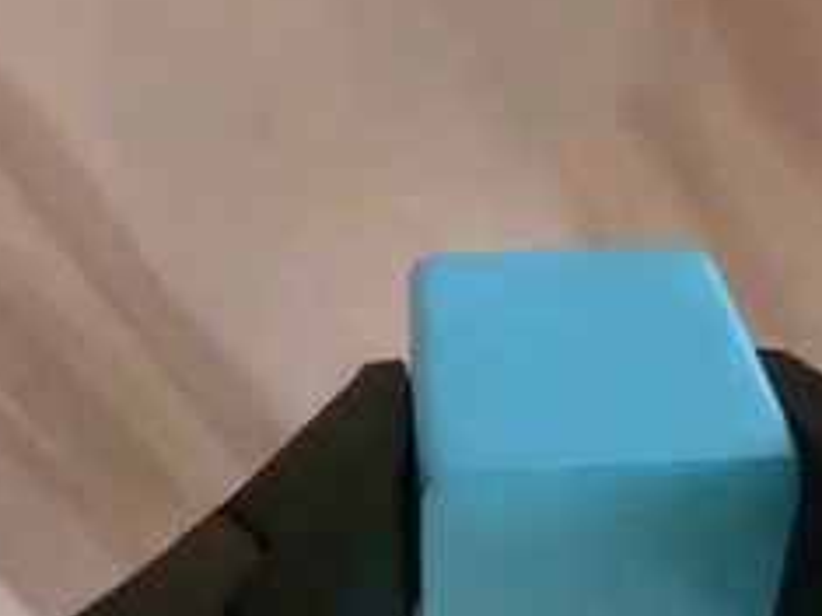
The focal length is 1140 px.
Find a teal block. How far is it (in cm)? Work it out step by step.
Location: (606, 453)
Opposite edges: (420, 488), (794, 479)
Size in the image = sqrt((794 - 420)^2 + (488 - 479)^2) = 374 px
Actual size: about 2.8 cm
Distance from the camera = focal length * actual size / size in the image = 1140 * 2.8 / 374 = 8.5 cm
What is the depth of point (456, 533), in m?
0.084
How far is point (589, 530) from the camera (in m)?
0.084
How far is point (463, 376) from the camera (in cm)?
9.1
